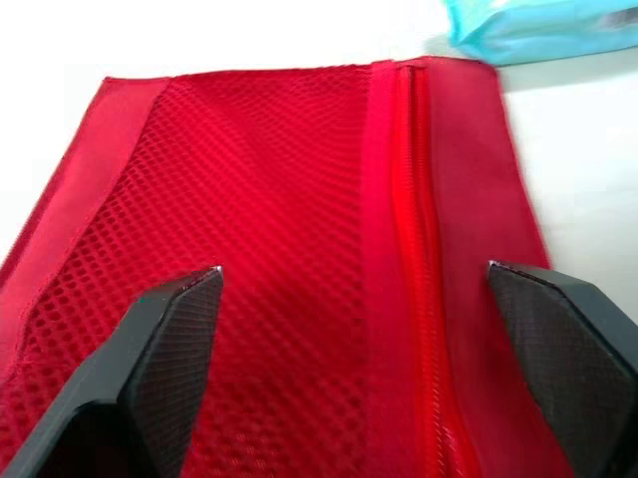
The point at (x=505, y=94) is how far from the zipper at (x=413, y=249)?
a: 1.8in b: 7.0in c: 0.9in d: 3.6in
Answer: d
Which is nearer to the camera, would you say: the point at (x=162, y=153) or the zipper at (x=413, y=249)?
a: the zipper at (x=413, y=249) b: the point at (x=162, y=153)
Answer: a
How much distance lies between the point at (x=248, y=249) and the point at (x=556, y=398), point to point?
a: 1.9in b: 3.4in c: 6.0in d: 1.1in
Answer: b
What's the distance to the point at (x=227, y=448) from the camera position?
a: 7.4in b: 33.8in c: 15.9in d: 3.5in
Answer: d
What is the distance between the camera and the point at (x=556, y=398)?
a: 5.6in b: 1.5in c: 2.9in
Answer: c
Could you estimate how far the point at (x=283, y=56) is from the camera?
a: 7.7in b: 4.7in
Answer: a
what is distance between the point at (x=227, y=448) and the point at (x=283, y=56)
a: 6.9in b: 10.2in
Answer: a
